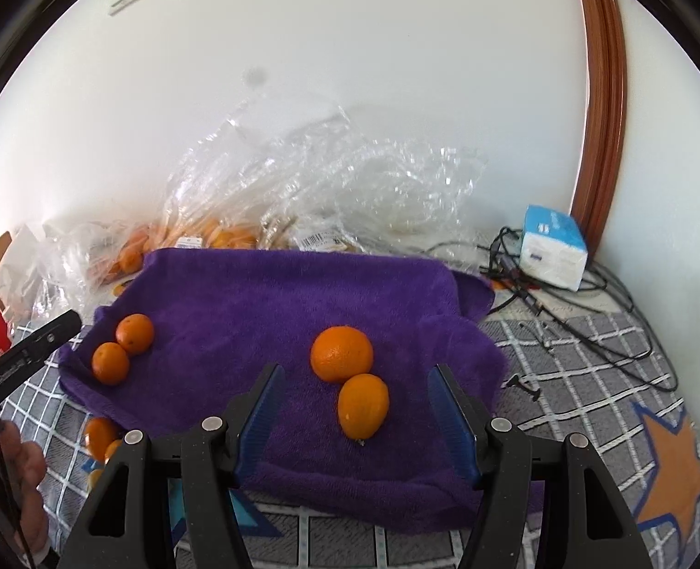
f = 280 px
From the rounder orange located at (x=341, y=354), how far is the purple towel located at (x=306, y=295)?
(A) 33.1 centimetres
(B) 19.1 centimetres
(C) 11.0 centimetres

C

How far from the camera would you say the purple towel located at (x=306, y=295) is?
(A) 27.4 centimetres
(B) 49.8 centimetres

A

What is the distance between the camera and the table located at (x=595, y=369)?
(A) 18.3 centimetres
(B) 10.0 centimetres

A

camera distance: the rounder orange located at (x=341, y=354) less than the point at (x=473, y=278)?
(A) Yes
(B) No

A

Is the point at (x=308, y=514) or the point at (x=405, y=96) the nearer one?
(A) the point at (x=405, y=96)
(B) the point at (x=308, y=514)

B

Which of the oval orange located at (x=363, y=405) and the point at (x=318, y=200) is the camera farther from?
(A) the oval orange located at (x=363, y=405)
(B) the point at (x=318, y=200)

B

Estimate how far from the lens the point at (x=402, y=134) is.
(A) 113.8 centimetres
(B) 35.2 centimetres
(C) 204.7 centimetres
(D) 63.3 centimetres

B

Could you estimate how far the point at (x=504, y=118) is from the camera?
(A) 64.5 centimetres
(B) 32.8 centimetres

B

